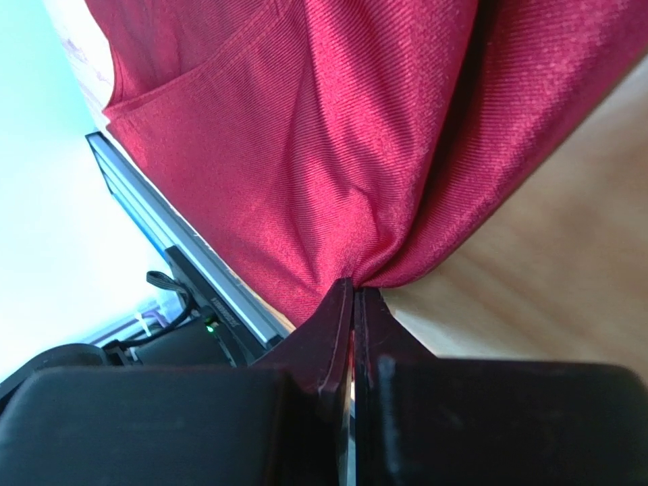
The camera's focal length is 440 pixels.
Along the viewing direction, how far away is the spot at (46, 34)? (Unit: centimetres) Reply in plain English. Seen from the camera, the spot at (46, 34) lies at a depth of 43.6 centimetres.
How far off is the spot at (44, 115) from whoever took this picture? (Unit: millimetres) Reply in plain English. The distance between the lens and the spot at (44, 115) is 476 millimetres.
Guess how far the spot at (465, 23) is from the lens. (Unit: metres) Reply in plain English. The camera sees the spot at (465, 23) at a depth of 0.075 metres.
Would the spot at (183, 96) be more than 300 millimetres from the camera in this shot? Nope
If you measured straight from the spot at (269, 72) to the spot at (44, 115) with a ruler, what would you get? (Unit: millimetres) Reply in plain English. The straight-line distance between the spot at (269, 72) and the spot at (44, 115) is 445 millimetres.
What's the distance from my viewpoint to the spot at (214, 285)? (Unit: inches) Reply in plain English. The distance between the lens and the spot at (214, 285) is 13.1 inches.
